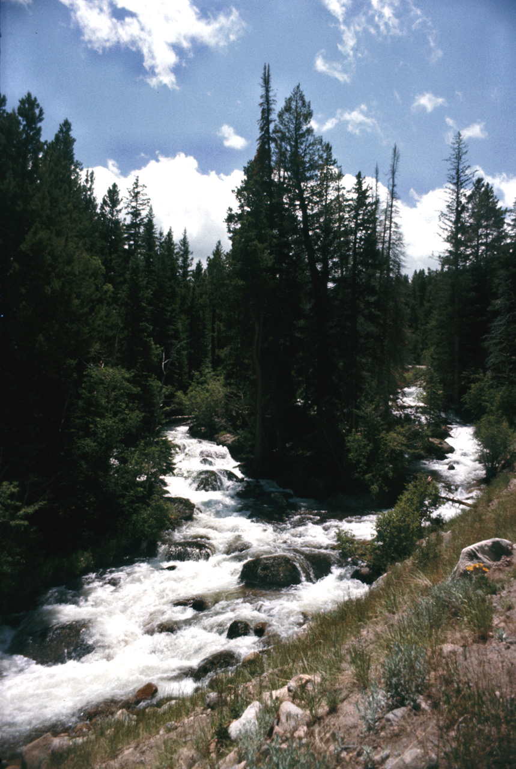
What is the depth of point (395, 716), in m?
3.166
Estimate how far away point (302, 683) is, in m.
4.250
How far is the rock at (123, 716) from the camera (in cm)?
587.9
